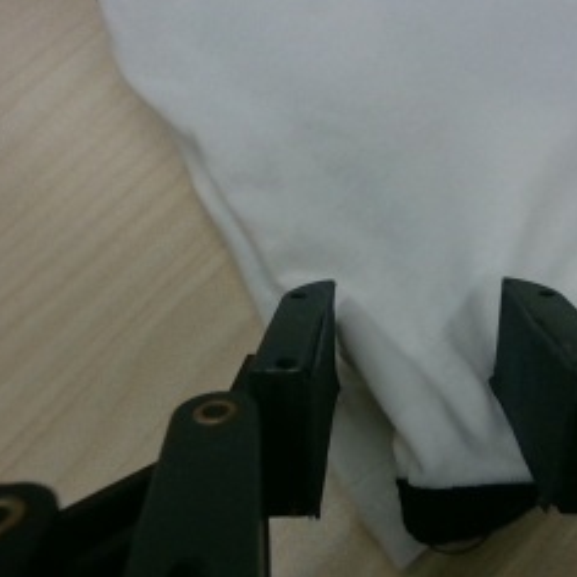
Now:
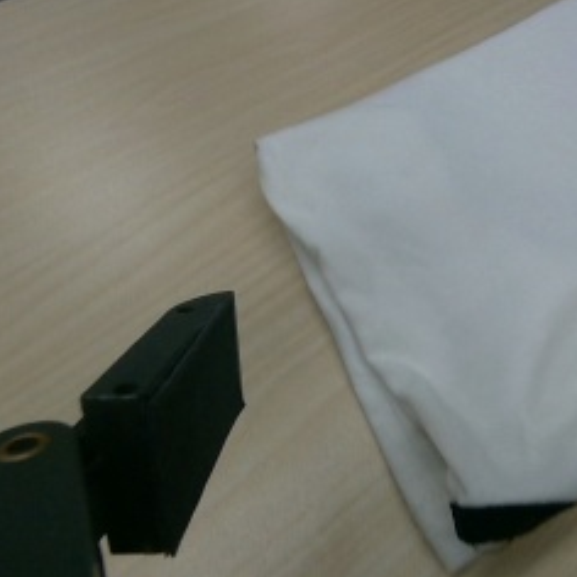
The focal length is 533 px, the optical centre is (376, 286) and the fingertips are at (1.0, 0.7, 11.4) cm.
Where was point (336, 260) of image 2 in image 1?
[220, 147]
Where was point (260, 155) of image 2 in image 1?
[103, 9]
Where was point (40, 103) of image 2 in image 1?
out of view
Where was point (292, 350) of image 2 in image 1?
[181, 278]
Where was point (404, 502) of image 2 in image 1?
[334, 473]
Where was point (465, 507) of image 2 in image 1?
[418, 486]
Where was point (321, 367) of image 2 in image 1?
[219, 297]
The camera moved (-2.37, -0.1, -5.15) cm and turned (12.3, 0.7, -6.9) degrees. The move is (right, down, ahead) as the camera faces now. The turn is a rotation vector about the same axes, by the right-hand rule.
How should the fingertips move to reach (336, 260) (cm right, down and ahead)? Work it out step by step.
Same point in image 1: (220, 147)
Lens distortion: small
Without the rotation = (220, 147) rotated by (-12.3, -0.7, 6.9) degrees = (229, 247)
Shift in x = 229 - 336 = -107 px
Pixels from centre = 229 - 376 = -147 px
Depth = (focal length × move right - pixels from centre × move ahead) / shift = (533 × (-2.37) - (-147) × (-5.15)) / (-107) = (-1263.21 - 757.05) / (-107) = -2020.26 / (-107) = 18.9 cm
Right of the camera = (x - centre x) × depth / focal length = (336 - 376) × 18.9 / 533 = -1.4 cm
Down from the camera = (y - centre y) × depth / focal length = (260 - 286) × 18.9 / 533 = -0.9 cm
From the fingertips = (right, down, depth) - fingertips = (-1.4, -0.9, 18.9) - (1.0, 0.7, 11.4) = (-2.4, -1.6, 7.5) cm
Is that point where the fingertips would close? no
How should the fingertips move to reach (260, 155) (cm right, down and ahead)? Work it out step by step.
Same point in image 1: (103, 9)
Lens distortion: small
Without the rotation = (103, 9) rotated by (-12.3, -0.7, 6.9) degrees = (145, 113)
Shift in x = 145 - 260 = -115 px
Pixels from centre = 145 - 376 = -231 px
Depth = (focal length × move right - pixels from centre × move ahead) / shift = (533 × (-2.37) - (-231) × (-5.15)) / (-115) = (-1263.21 - 1189.65) / (-115) = -2452.86 / (-115) = 21.3 cm
Right of the camera = (x - centre x) × depth / focal length = (260 - 376) × 21.3 / 533 = -4.6 cm
Down from the camera = (y - centre y) × depth / focal length = (155 - 286) × 21.3 / 533 = -5.2 cm
From the fingertips = (right, down, depth) - fingertips = (-4.6, -5.2, 21.3) - (1.0, 0.7, 11.4) = (-5.6, -5.9, 9.9) cm
Is that point where the fingertips would close? no
